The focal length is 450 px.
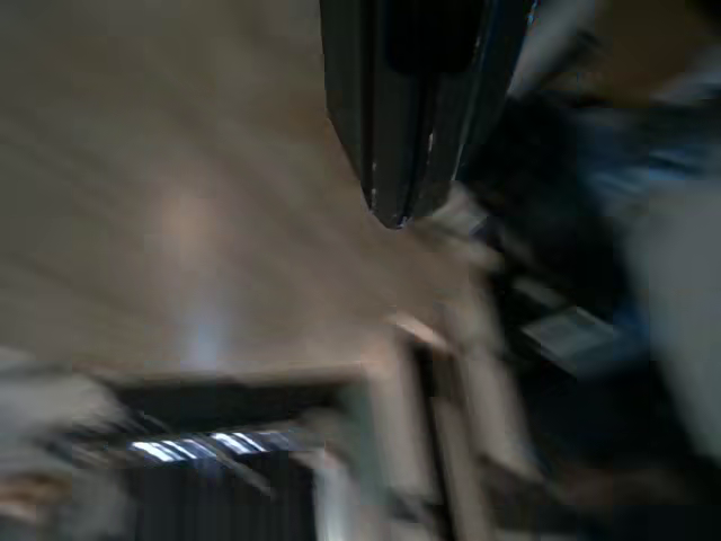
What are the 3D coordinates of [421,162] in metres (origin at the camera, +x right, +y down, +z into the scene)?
(0.010, -0.020, 0.081)

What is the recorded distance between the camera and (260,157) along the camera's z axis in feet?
1.33

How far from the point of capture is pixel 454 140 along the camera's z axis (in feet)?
0.26

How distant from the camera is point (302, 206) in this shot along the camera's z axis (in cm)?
49.2

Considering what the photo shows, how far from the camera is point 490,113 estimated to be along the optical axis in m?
0.08

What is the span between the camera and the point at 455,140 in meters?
0.08

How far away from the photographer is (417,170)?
83mm

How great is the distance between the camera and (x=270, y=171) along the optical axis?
0.43 meters

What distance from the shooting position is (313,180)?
0.45m

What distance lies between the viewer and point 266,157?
408mm
